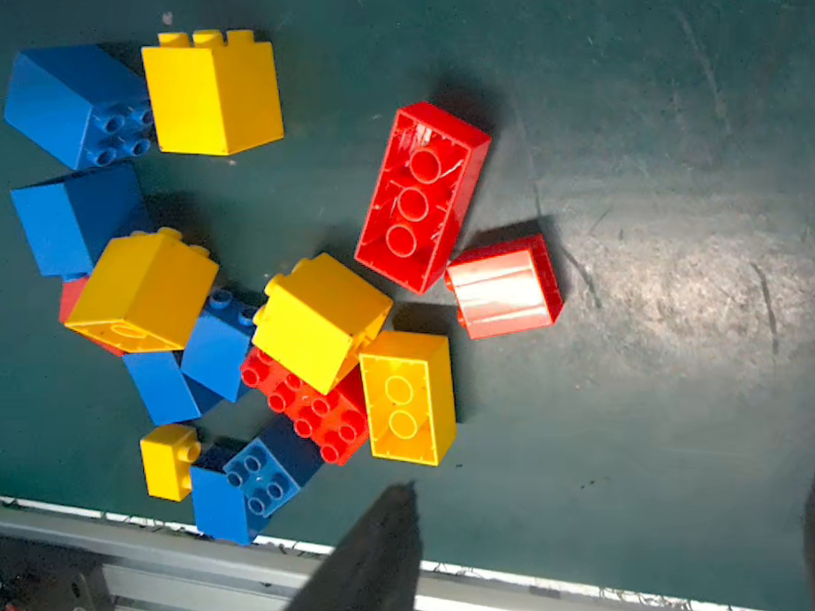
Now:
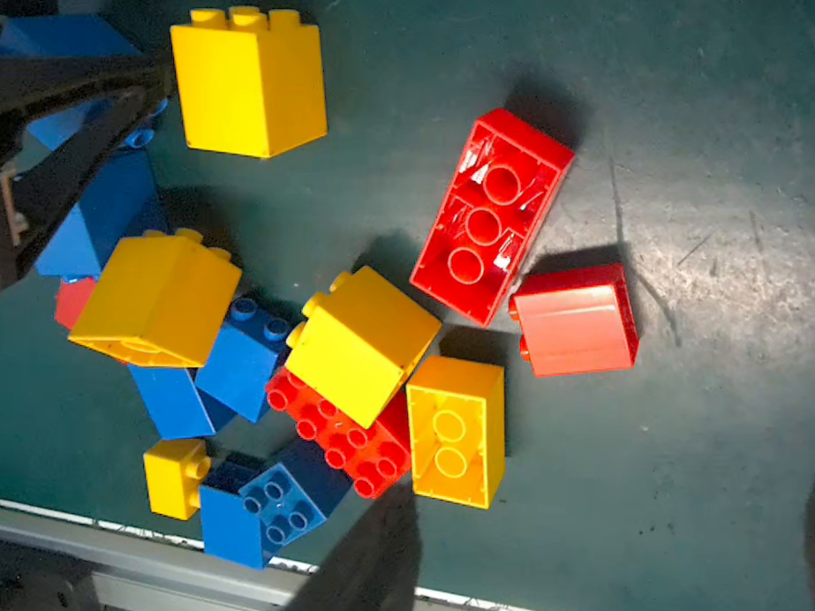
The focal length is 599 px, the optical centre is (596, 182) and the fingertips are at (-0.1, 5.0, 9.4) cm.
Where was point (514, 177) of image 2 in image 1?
[434, 158]
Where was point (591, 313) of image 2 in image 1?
[514, 277]
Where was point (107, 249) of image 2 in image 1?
[99, 249]
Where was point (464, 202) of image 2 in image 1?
[395, 183]
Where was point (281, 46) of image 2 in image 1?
[234, 58]
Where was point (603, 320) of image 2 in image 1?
[525, 283]
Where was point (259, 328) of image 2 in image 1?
[234, 315]
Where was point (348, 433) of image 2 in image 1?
[313, 404]
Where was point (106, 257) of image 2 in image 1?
[98, 256]
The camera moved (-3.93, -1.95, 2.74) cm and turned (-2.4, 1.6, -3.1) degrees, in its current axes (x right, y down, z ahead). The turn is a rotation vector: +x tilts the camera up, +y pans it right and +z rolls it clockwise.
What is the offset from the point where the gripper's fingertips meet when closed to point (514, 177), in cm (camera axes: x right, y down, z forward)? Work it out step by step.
In image 1: (434, 158)
Lens distortion: small
Corrected for the turn = (434, 158) rotated by (2.4, -1.6, 3.1) degrees = (418, 123)
Disparity in x = 418 − 514 = -96 px
Pixels from centre = 418 − 596 = -178 px
Depth = (focal length × move right − pixels from centre × move ahead) ÷ disparity = (599 × (-3.93) − (-178) × 2.74) ÷ (-96) = (-2354.07 − (-487.72)) ÷ (-96) = -1866.35 ÷ (-96) = 19.4 cm
Right of the camera = (x − centre x) × depth ÷ focal length = (514 − 596) × 19.4 ÷ 599 = -2.7 cm
Down from the camera = (y − centre y) × depth ÷ focal length = (177 − 182) × 19.4 ÷ 599 = -0.2 cm
Offset = (right, down, depth) − fingertips = (-2.7, -0.2, 19.4) − (-0.1, 5.0, 9.4) = (-2.6, -5.2, 10.0) cm
If I closed now, would that point be between the fingertips? no
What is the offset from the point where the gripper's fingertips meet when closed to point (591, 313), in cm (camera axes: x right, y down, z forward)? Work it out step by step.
In image 1: (514, 277)
Lens distortion: small
Corrected for the turn = (514, 277) rotated by (2.4, -1.6, 3.1) degrees = (493, 247)
Disparity in x = 493 − 591 = -98 px
Pixels from centre = 493 − 596 = -103 px
Depth = (focal length × move right − pixels from centre × move ahead) ÷ disparity = (599 × (-3.93) − (-103) × 2.74) ÷ (-98) = (-2354.07 − (-282.22)) ÷ (-98) = -2071.85 ÷ (-98) = 21.1 cm
Right of the camera ≈ -0.2 cm
Down from the camera ≈ 4.3 cm
Offset = (right, down, depth) − fingertips = (-0.2, 4.3, 21.1) − (-0.1, 5.0, 9.4) = (-0.1, -0.7, 11.7) cm
If I closed now, would that point be between the fingertips? no
